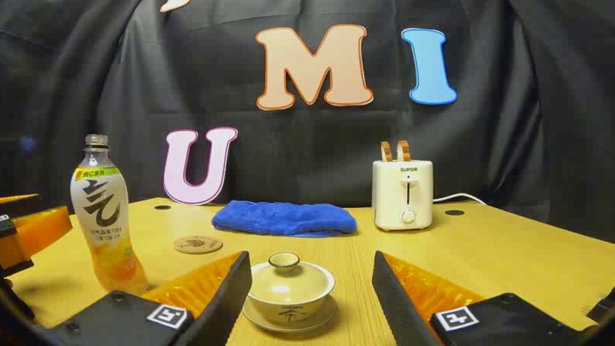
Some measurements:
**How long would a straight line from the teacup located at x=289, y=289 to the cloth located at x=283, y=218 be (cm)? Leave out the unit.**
38.9

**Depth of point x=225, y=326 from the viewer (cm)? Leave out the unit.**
8.7

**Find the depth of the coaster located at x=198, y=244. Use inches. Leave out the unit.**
16.8

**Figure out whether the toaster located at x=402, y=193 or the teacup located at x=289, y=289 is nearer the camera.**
teacup

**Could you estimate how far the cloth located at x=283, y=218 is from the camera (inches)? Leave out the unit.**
22.5

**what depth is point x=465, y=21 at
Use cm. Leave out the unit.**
59.5

